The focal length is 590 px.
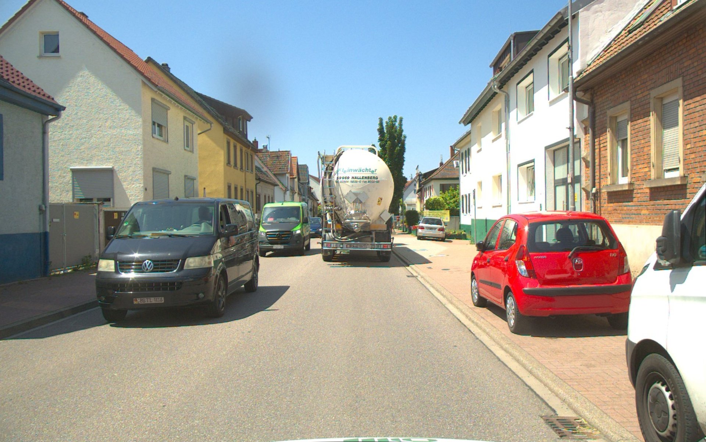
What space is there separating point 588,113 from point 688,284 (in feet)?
41.6

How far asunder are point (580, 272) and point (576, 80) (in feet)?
27.9

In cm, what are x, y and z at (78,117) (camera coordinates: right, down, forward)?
(-1103, -375, 2335)

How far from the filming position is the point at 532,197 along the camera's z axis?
21.1 metres

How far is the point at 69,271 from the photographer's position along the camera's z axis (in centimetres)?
1778

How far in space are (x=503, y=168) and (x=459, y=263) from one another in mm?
6425

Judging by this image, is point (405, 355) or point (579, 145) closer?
point (405, 355)

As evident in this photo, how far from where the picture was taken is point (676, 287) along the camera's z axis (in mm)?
3606

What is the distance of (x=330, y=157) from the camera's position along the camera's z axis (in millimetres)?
19862

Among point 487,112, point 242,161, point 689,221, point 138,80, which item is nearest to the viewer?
point 689,221

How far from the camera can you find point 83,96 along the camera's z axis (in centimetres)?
2336

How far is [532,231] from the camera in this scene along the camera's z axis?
962 centimetres

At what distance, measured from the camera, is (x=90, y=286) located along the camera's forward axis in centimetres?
1400

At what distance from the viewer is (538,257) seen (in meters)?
7.64

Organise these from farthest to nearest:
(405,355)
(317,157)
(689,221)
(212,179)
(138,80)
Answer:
(212,179)
(138,80)
(317,157)
(405,355)
(689,221)

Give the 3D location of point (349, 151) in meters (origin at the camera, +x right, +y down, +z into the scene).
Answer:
(-0.32, -2.07, 19.56)

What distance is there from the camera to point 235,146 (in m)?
41.5

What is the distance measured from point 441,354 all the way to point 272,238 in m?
19.7

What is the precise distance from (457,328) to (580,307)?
1719mm

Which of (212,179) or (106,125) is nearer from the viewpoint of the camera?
(106,125)

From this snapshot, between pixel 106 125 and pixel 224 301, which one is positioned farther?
pixel 106 125

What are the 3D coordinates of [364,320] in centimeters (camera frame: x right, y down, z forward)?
(9, 151, 916)

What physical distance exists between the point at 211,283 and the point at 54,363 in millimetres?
2932
